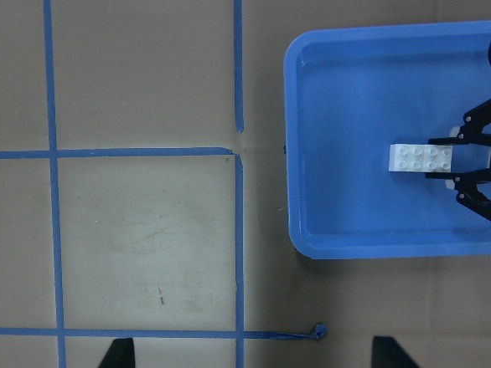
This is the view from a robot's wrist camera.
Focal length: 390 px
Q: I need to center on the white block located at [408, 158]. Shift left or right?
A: Right.
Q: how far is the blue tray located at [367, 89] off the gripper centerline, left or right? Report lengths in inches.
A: Right: 6 inches.
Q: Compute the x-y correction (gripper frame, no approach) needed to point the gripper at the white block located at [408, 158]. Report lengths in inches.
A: Right: 8 inches, up: 3 inches.
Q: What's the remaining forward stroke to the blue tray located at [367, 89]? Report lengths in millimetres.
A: Roughly 331 millimetres.
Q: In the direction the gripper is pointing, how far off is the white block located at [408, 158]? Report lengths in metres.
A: Roughly 0.31 metres.
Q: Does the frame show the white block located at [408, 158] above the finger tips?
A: Yes.
